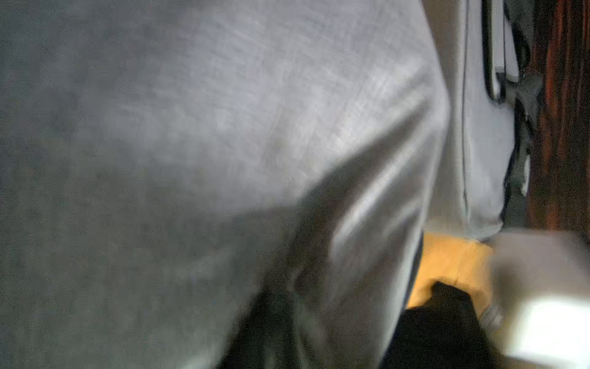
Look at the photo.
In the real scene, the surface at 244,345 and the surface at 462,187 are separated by 9.3 inches, point to point.
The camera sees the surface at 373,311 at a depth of 3.6 inches.
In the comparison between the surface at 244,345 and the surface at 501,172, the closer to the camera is the surface at 244,345.
